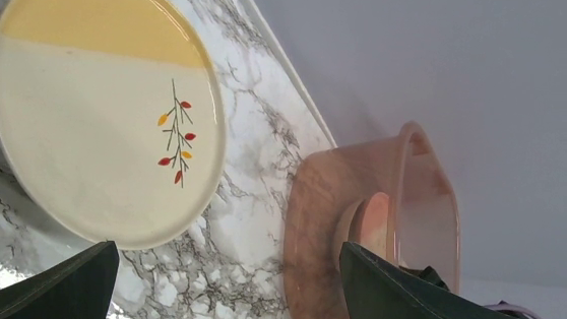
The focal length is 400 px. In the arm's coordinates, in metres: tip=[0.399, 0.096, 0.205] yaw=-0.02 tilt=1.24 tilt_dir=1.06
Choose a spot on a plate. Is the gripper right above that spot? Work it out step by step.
Plate: at (105, 100)
Spot straight below the gripper: (4, 249)
Offset right in the image ≈ 0.046 m
Offset up in the image ≈ 0.106 m
Image right, in the arm's axes = (cos(yaw), sin(yaw)) = (cos(-0.02), sin(-0.02)) = (1.000, -0.020)
Image up, in the arm's axes = (-sin(yaw), cos(yaw)) = (0.020, 1.000)
Move = offset right * image right + offset up * image up = 0.046 * (1.000, -0.020) + 0.106 * (0.020, 1.000) = (0.048, 0.105) m
Goal = tip + move = (0.399, 0.096) + (0.048, 0.105) = (0.447, 0.201) m
Distance to move = sqrt(0.048^2 + 0.105^2) = 0.115 m
Lined up (within 0.02 m)? 0.115 >= 0.02, so no
